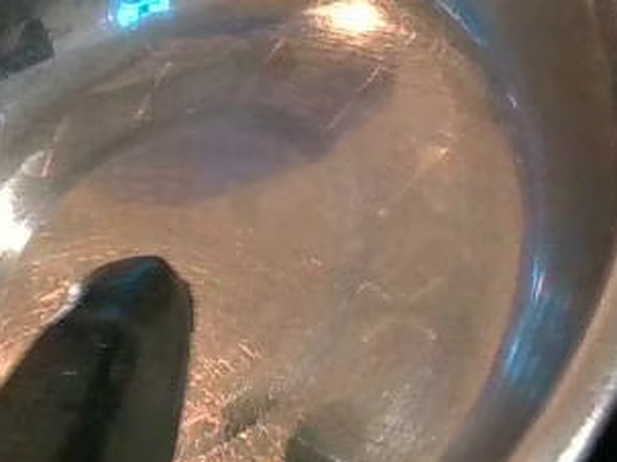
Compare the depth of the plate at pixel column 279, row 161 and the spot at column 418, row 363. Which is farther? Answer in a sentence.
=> In terms of distance to the camera, between the plate at pixel column 279, row 161 and the spot at column 418, row 363 the larger belongs to the plate at pixel column 279, row 161.
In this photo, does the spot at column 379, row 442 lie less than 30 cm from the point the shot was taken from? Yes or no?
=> Yes.
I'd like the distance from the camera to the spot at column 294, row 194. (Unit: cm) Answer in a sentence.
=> The spot at column 294, row 194 sits 14.3 cm from the camera.
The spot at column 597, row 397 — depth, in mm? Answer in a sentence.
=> In this image, the depth of the spot at column 597, row 397 is roughly 68 mm.
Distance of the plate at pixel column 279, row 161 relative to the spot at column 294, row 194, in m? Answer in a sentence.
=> The straight-line distance between the spot at column 294, row 194 and the plate at pixel column 279, row 161 is 0.009 m.
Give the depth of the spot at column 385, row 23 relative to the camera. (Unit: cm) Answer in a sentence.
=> Measured from the camera, the spot at column 385, row 23 is 15.4 cm away.
